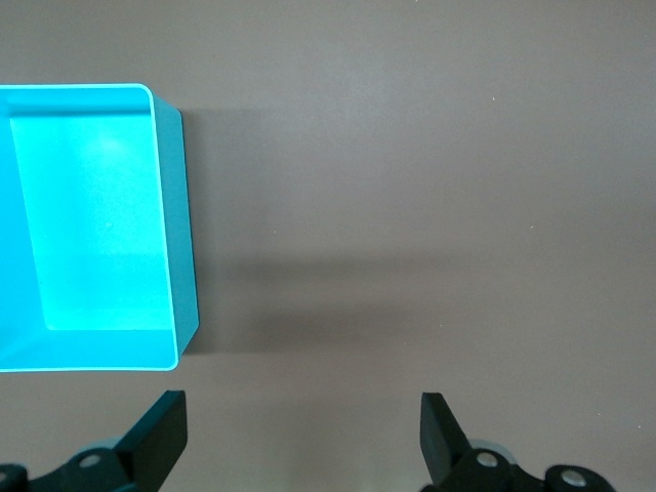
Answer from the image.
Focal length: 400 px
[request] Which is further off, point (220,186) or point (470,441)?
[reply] Point (470,441), it's more distant.
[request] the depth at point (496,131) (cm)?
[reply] Point (496,131) sits about 50.4cm away.
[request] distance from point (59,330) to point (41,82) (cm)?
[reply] Around 33.6cm, point to point.
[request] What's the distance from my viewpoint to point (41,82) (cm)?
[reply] I'd say 49.7cm.
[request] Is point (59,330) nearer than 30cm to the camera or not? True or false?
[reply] False.
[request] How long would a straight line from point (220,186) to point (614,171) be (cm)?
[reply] 51.5cm
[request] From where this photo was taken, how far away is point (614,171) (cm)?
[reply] I'd estimate 51.3cm.
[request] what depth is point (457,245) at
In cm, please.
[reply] Maybe 53.6cm.
